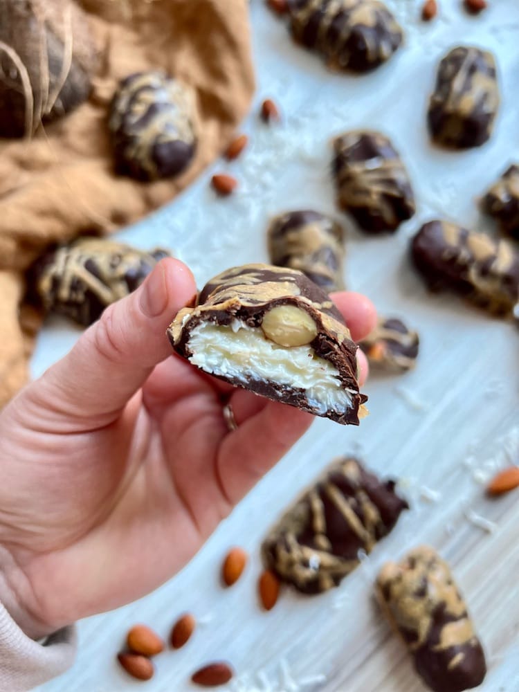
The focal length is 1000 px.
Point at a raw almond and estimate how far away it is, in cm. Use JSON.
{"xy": [268, 589], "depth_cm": 52.4}
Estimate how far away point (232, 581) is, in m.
0.526
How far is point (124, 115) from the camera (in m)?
0.553
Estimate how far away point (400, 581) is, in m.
0.513
